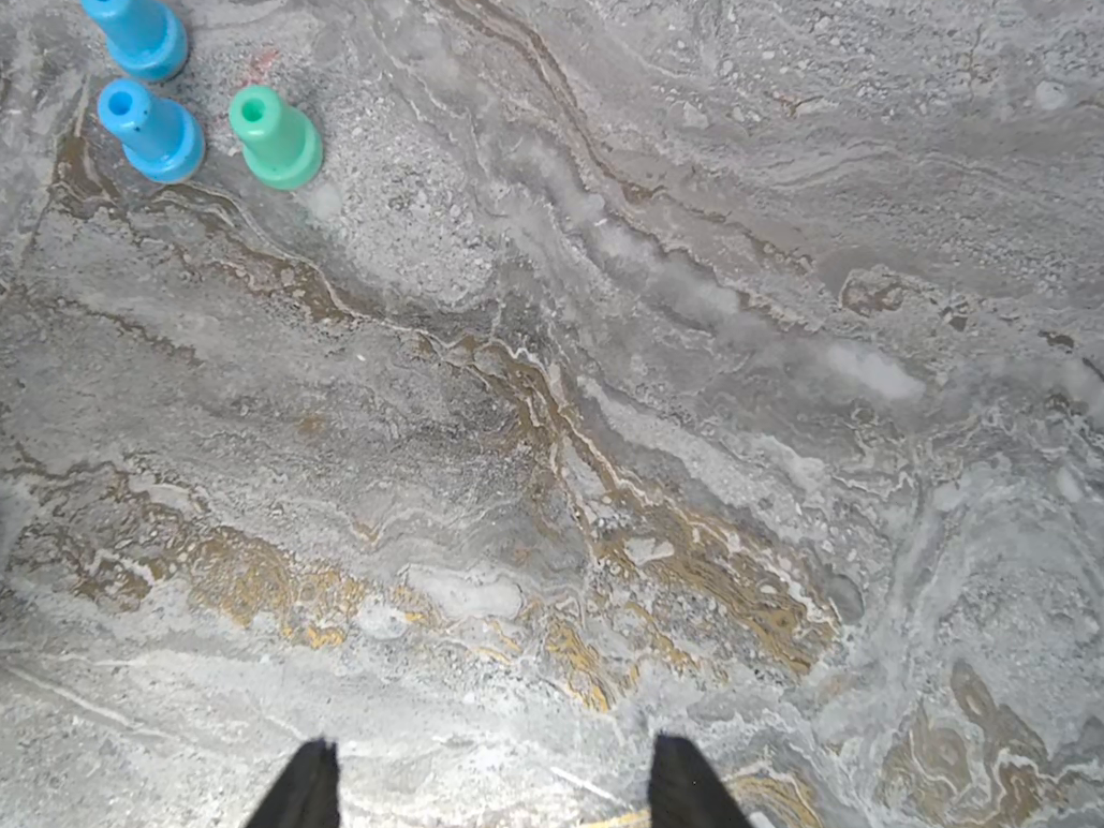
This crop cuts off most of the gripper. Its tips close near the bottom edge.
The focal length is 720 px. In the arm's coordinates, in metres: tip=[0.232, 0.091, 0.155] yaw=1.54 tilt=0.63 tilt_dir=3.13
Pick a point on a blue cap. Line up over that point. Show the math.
Blue cap: pixel (157, 130)
Going straight down, the gripper lands at: (510, 616)
Gap right in the picture ≈ -0.117 m
Gap up in the picture ≈ 0.145 m
Picture right, in the arm's axes = (cos(yaw), sin(yaw)) = (cos(1.54), sin(1.54)) = (0.031, 1.000)
Picture up, in the arm's axes = (-sin(yaw), cos(yaw)) = (-1.000, 0.031)
Move = gap right · picture right + gap up · picture up = -0.117 · (0.031, 1.000) + 0.145 · (-1.000, 0.031) = (-0.149, -0.113) m
Target = tip + move = (0.232, 0.091) + (-0.149, -0.113) = (0.083, -0.022) m
Distance to move = √((-0.149)² + (-0.113)²) = 0.187 m
Lined up before moving (within 0.02 m)? 0.187 ≥ 0.02, so no
